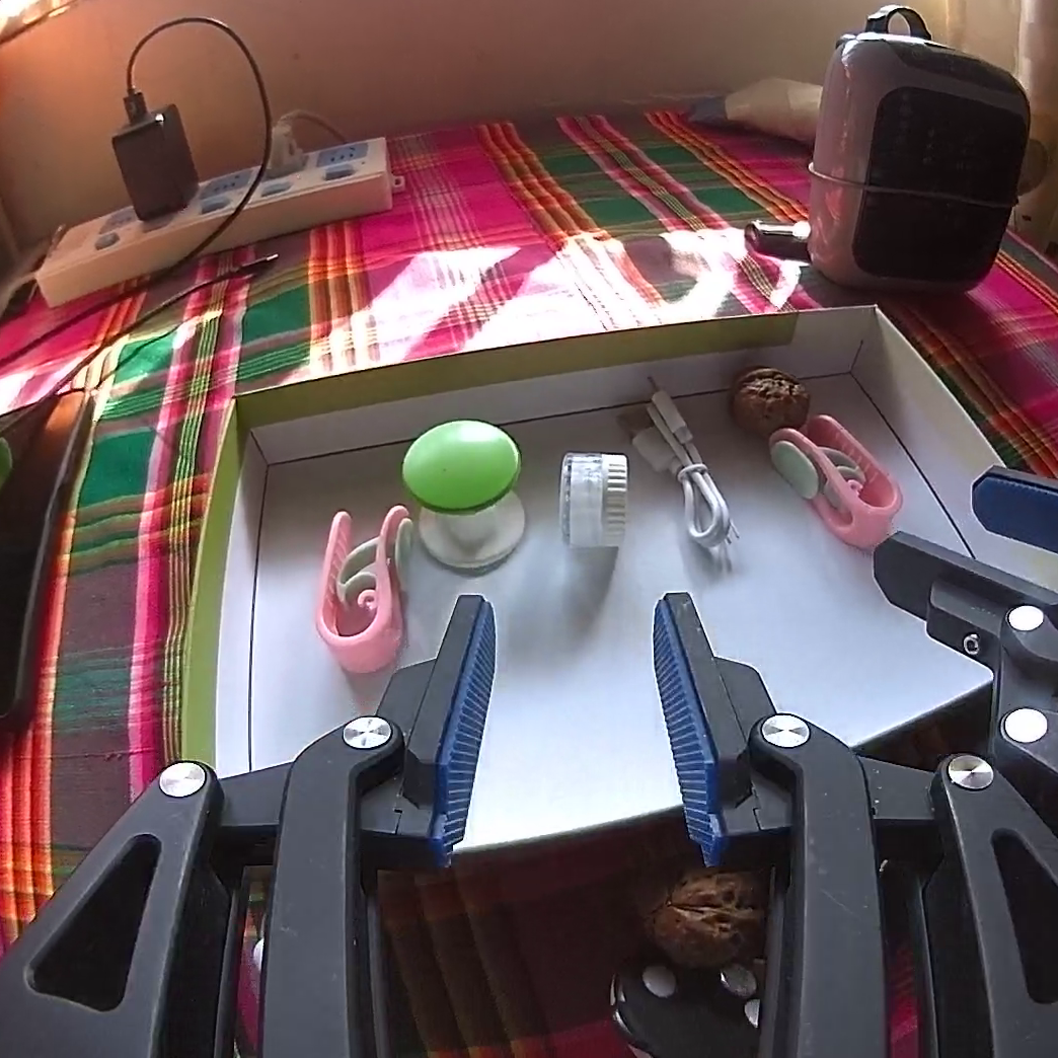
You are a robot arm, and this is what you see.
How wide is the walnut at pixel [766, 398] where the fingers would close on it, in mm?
About 28 mm
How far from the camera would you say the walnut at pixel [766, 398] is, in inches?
About 8.0 in
